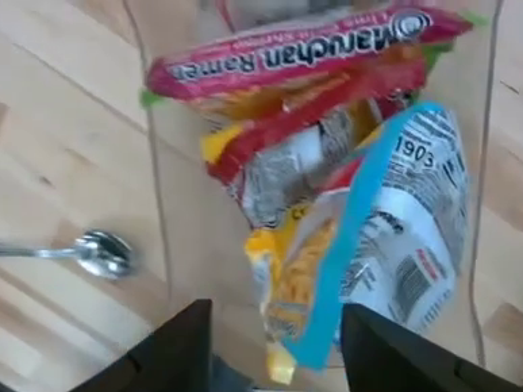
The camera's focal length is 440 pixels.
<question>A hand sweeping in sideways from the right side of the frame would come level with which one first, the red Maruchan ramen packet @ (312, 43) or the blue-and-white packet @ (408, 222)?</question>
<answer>the blue-and-white packet</answer>
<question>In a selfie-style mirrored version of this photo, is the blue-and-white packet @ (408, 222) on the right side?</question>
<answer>no</answer>
